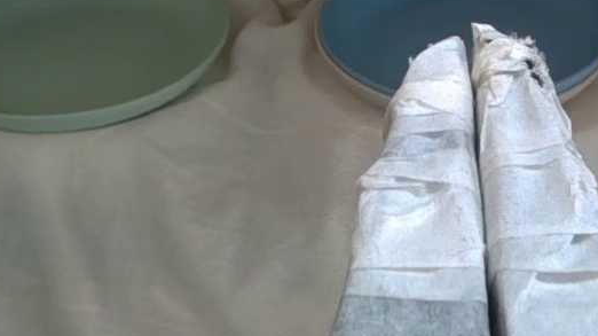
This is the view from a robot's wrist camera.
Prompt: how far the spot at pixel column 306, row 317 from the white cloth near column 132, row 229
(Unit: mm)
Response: 113

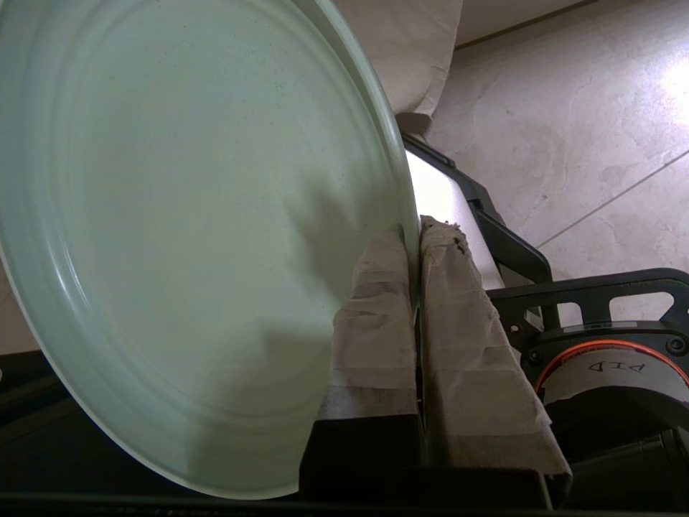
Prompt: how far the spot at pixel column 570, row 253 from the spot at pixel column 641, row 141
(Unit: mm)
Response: 189

